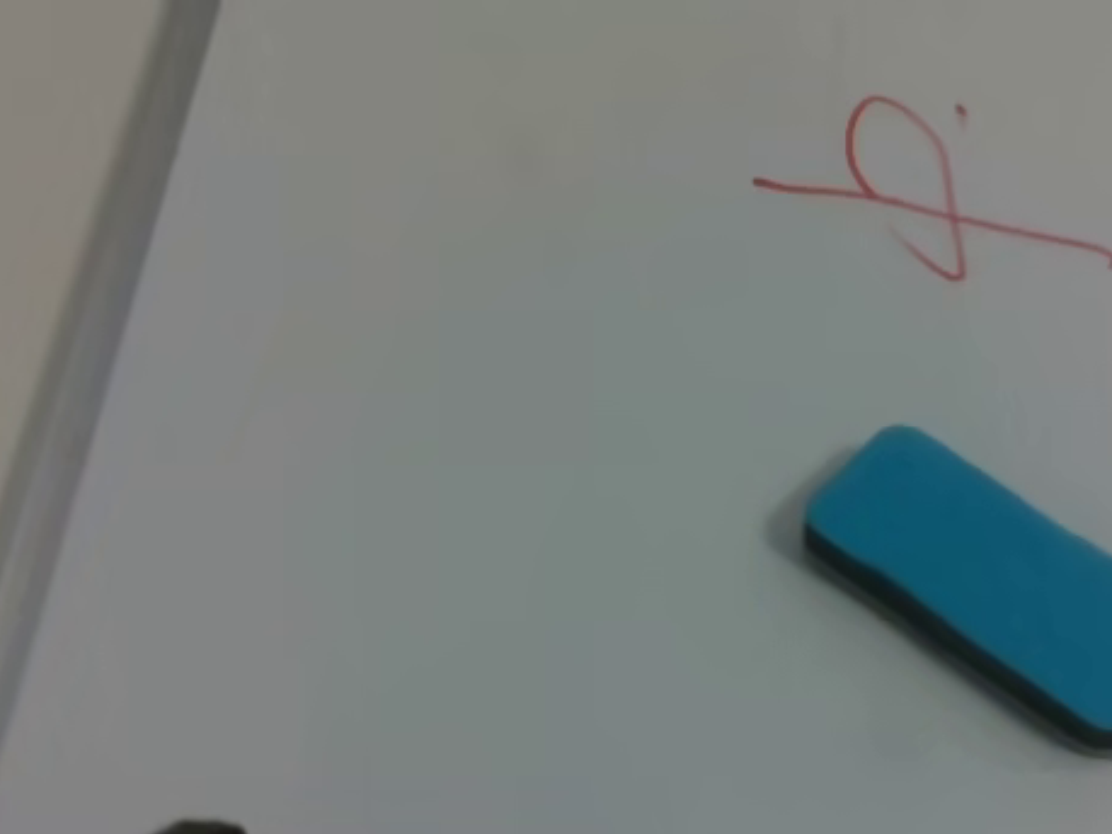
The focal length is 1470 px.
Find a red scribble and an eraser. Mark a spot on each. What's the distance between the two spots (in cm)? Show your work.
Red scribble: at (863, 192), depth ≈ 47.6 cm
Eraser: at (1042, 612), depth ≈ 39.7 cm
Difference across the image ≈ 13.9 cm
Depth difference = 47.6 - 39.7 = 7.9 cm
Straight-line distance = √(difference across the image² + depth difference²) = √(13.9² + 7.9²) = 16.0 cm
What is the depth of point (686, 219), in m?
0.47
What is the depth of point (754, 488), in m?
0.43
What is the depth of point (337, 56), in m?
0.49
